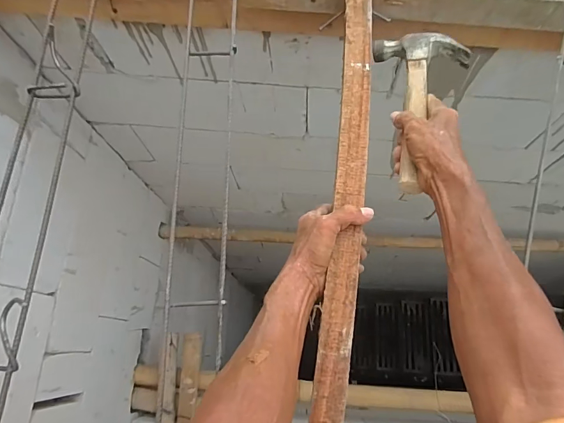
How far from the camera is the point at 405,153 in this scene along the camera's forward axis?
44.2cm

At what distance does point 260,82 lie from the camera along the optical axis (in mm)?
877

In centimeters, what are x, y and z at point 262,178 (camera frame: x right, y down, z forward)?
(-6.6, -11.8, 143.0)

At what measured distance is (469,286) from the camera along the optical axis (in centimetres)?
32.4

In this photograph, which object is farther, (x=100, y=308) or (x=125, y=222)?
(x=125, y=222)

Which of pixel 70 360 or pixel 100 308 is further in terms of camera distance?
pixel 100 308

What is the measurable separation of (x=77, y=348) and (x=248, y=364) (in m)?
0.909

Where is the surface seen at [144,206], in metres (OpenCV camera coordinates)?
(-0.501, -0.015, 1.460)

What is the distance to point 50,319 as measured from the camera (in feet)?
3.041

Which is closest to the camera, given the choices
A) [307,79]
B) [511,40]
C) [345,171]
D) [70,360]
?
[345,171]

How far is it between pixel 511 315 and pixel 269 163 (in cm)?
115.1

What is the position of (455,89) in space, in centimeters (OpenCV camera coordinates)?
(38.8, -26.9, 82.2)

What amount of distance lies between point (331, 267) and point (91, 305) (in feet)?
3.061

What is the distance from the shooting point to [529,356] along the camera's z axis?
0.266 m

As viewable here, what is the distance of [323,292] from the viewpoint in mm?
421

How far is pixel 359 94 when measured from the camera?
0.494m

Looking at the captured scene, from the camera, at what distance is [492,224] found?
13.43 inches

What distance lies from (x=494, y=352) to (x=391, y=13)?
0.520m

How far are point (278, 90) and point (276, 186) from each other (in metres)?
0.582

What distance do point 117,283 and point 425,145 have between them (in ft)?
3.758

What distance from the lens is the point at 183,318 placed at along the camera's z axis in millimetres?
1879

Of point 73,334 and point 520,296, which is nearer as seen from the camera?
point 520,296

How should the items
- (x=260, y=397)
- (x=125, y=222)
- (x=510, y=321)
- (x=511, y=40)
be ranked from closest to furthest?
(x=510, y=321) < (x=260, y=397) < (x=511, y=40) < (x=125, y=222)
